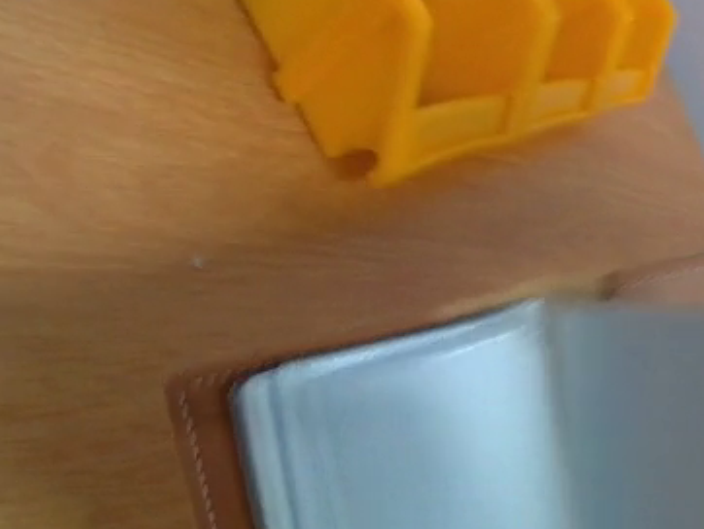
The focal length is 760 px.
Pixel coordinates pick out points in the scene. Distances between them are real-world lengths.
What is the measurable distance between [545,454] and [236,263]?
0.490 ft

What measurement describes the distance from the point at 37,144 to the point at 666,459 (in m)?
0.203

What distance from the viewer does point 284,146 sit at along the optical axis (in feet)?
1.059

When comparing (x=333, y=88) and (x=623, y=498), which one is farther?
(x=333, y=88)

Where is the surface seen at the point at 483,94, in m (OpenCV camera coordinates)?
(0.067, -0.086, 0.393)

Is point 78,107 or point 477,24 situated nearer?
point 78,107

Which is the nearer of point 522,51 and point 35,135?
point 35,135

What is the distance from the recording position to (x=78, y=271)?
0.235 metres

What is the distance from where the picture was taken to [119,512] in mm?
208

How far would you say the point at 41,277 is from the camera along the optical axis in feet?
0.743

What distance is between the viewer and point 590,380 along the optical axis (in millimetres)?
158

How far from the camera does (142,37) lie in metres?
0.297

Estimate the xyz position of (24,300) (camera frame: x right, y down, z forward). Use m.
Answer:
(-0.091, 0.011, 0.220)

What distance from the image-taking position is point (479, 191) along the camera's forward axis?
413 millimetres

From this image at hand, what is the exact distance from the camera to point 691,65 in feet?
2.570

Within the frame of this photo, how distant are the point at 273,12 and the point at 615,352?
0.234 m

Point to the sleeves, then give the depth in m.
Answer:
(440, 522), 0.154 m

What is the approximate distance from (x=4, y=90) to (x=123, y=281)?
0.068 meters
